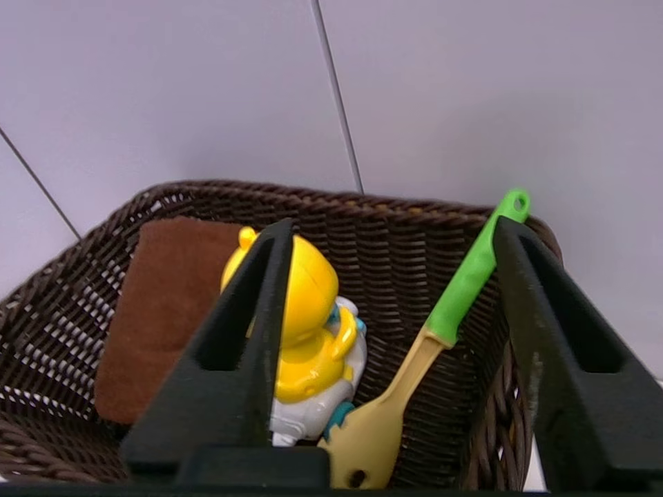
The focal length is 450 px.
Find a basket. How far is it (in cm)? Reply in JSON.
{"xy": [32, 324], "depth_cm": 28.8}
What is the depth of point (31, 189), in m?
0.461
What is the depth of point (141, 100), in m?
0.312
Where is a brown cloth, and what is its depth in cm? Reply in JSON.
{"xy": [162, 304], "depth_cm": 29.1}
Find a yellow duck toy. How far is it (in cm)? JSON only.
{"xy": [314, 324], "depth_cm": 22.8}
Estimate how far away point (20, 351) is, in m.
0.281
